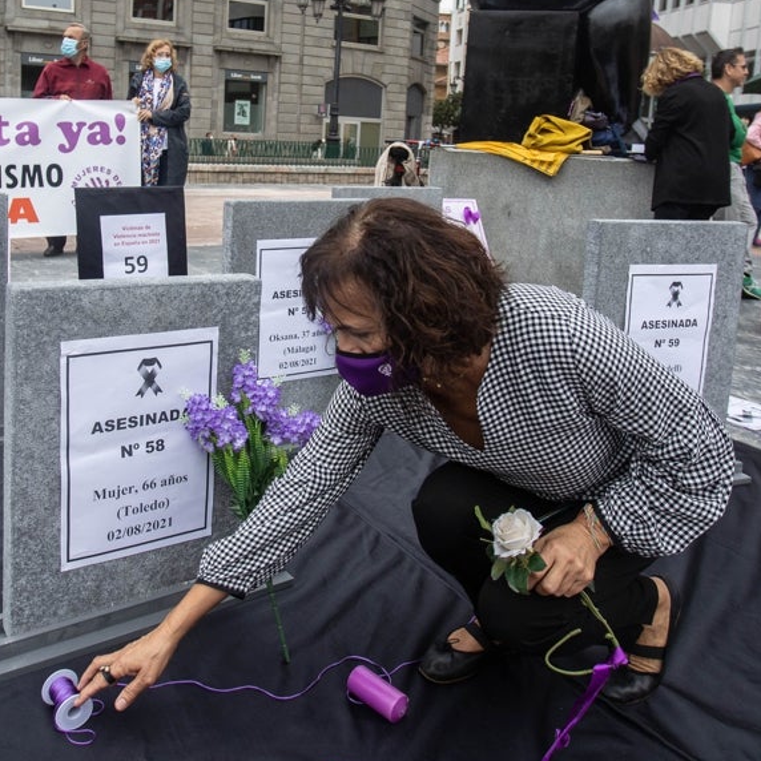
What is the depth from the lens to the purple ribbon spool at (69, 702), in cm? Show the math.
Edge pixels: (53, 672), (81, 729)
Real span across the line of sight: about 14.3 cm
Span in pixels = sqrt((81 - 53)^2 + (729 - 672)^2) = 64 px
Focal length: about 800 px
Depth = focal length * real span / span in pixels = 800 * 14.3 / 64 = 178.8 cm
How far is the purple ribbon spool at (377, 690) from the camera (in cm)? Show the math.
Edge pixels: (348, 675), (406, 714)
Real span across the line of sight: about 16.5 cm
Span in pixels = sqrt((406 - 348)^2 + (714 - 675)^2) = 70 px
Depth = focal length * real span / span in pixels = 800 * 16.5 / 70 = 188.6 cm
